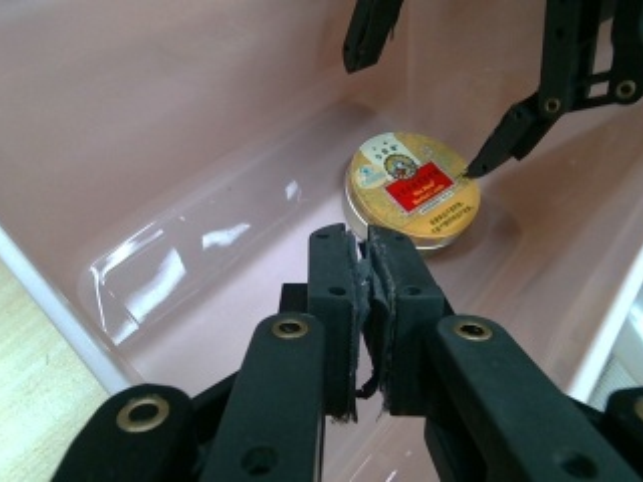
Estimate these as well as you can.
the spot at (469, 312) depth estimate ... 22 centimeters
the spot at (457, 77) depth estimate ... 23 centimeters
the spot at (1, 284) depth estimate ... 19 centimeters
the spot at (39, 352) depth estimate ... 18 centimeters
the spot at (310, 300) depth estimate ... 8 centimeters
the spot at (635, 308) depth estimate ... 10 centimeters
